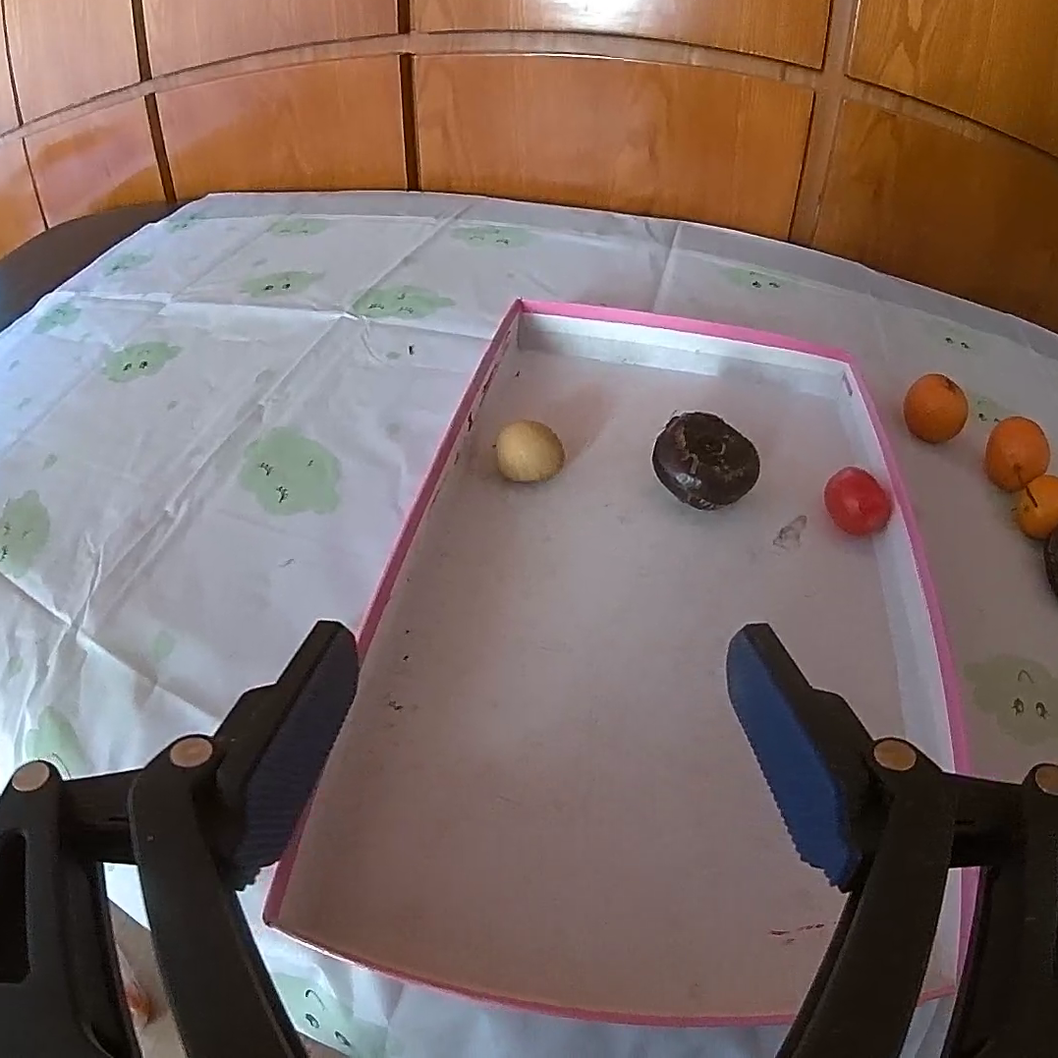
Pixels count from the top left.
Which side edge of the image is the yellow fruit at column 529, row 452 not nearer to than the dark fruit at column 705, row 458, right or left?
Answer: Right.
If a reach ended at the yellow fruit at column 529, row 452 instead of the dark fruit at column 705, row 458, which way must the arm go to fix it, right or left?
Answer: Right.
